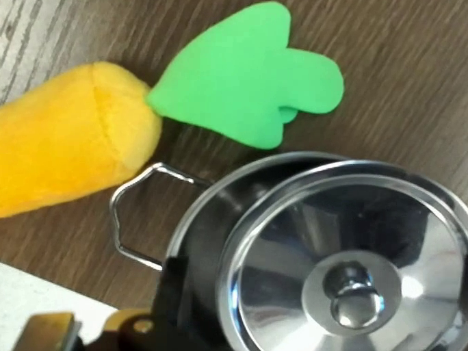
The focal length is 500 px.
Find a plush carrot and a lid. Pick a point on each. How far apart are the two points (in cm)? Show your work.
Plush carrot: at (66, 142), depth ~ 15.2 cm
Lid: at (348, 246), depth ~ 17.1 cm
Gap across the image ~ 9.5 cm
Depth gap = 17.1 - 15.2 = 1.9 cm
Total distance = sqrt(gap across the image**2 + depth gap**2) = sqrt(9.5**2 + 1.9**2) = 9.7 cm
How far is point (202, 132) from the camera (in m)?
0.19
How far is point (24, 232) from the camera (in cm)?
19.9
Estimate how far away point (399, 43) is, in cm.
18.6
